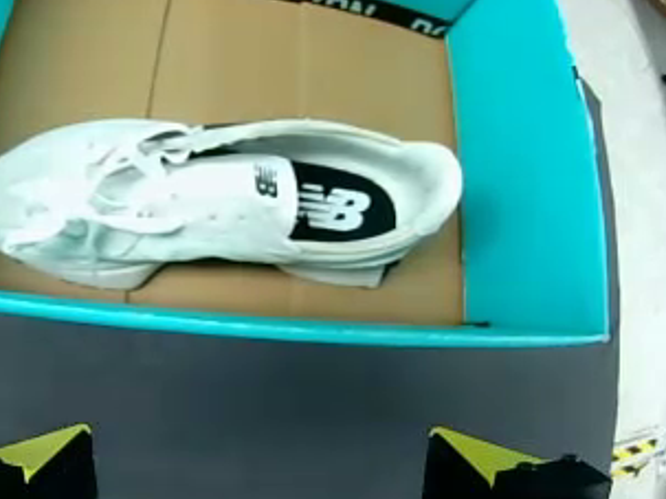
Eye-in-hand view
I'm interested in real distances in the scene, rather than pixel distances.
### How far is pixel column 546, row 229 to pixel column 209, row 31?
29.0 cm

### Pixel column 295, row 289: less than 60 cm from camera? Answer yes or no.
yes

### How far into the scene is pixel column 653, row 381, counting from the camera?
The camera is 148.9 cm from pixel column 653, row 381.

